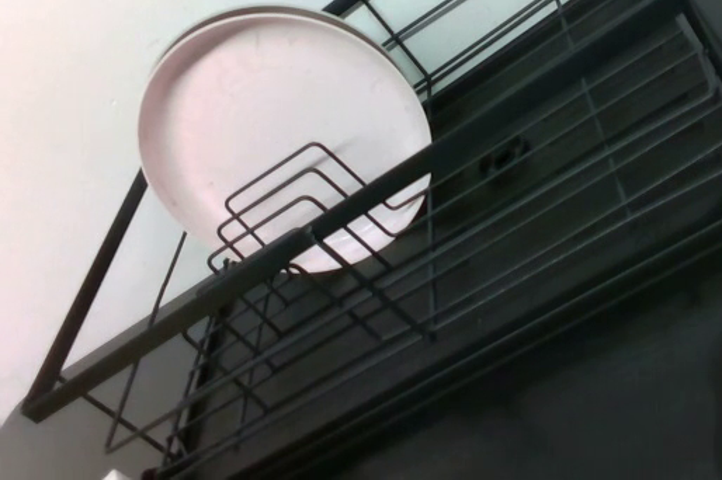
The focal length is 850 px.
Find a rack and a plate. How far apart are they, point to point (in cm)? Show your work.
Rack: at (604, 150), depth ≈ 51.0 cm
Plate: at (260, 87), depth ≈ 55.7 cm
Offset across the image ≈ 22.0 cm
Depth offset = 55.7 - 51.0 = 4.7 cm
Straight-line distance = √(offset across the image² + depth offset²) = √(22.0² + 4.7²) = 22.5 cm
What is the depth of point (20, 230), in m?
0.778
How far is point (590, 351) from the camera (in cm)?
42.3
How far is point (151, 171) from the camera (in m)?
0.576
